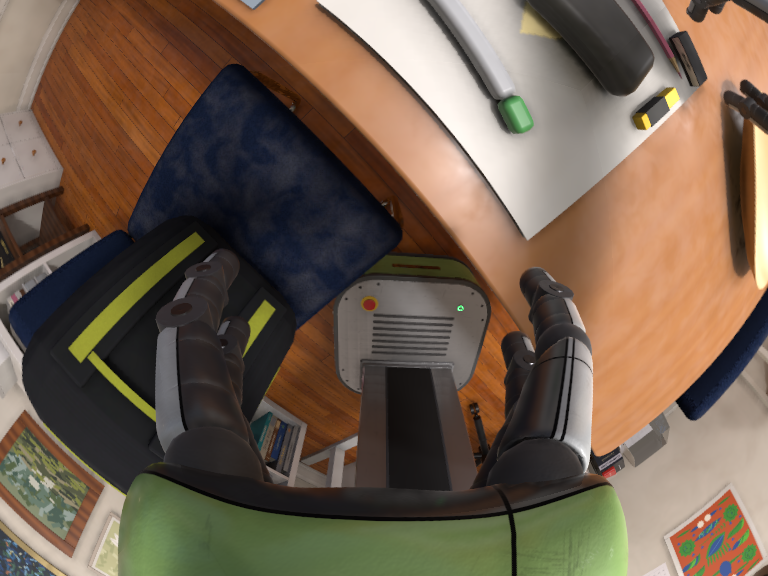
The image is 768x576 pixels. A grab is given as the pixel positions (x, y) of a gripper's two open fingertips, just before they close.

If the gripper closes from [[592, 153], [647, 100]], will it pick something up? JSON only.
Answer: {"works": false, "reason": "finger_hits_object"}

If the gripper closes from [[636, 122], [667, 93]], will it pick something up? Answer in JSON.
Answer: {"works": false, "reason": "too_narrow"}

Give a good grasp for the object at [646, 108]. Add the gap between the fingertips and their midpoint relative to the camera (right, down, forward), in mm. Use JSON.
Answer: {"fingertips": [[645, 88], [661, 126]], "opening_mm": 36, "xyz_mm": [215, -144, 128]}

